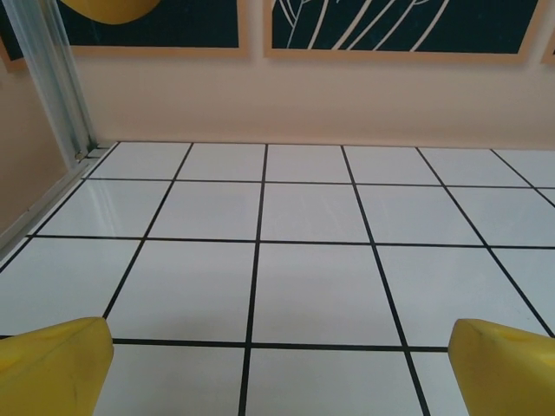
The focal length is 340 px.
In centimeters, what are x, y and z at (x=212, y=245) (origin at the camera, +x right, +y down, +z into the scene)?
(-5.4, 3.1, 29.4)

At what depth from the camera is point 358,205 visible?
0.346 meters

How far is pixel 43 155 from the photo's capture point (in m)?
0.429

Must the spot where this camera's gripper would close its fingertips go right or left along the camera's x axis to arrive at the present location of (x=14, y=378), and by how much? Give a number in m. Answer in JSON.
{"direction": "left", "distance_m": 0.050}

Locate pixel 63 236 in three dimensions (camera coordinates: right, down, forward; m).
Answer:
(-0.188, 0.023, 0.301)

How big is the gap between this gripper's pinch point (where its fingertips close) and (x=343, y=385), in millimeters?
128

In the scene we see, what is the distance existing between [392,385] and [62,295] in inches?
9.08

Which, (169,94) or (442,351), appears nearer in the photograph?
(442,351)

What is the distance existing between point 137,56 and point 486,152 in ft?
1.549

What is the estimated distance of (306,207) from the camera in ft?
1.121

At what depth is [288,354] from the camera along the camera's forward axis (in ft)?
0.694

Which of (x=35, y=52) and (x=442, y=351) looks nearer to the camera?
(x=442, y=351)

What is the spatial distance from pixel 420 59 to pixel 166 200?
0.357 m

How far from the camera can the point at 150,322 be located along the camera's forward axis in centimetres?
22.9

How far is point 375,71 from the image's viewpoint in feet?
1.451

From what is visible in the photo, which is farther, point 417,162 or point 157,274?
point 417,162

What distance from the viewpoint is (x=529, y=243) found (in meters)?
0.299

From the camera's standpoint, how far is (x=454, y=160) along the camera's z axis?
428 millimetres

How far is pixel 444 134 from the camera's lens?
0.486 m

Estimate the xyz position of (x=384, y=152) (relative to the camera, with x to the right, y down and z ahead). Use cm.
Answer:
(14.1, -7.5, 44.4)

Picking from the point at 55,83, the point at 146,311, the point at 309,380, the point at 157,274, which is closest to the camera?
the point at 309,380

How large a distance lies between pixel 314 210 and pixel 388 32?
0.252m

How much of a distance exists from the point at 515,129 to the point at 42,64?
63.0 centimetres

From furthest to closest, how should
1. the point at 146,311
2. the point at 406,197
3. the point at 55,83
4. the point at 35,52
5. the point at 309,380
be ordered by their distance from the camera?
the point at 55,83 > the point at 35,52 > the point at 406,197 > the point at 146,311 > the point at 309,380

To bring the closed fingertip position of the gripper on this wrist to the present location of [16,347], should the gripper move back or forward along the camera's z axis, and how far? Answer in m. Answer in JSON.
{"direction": "back", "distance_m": 0.019}

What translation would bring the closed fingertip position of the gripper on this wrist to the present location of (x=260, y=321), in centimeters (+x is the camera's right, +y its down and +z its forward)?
(-1.2, 4.1, 13.7)

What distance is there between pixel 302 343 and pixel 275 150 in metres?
0.281
